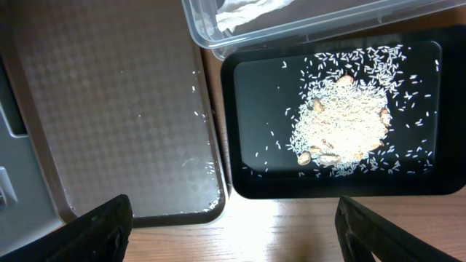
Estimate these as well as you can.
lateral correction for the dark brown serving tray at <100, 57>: left
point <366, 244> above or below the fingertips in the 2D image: below
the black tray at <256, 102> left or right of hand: right
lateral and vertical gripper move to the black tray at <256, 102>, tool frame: 3.3 cm right; 2.8 cm down
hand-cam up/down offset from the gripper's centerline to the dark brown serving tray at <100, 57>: 2.6 cm up
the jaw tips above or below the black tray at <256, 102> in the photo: below
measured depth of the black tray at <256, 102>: 32.0 cm
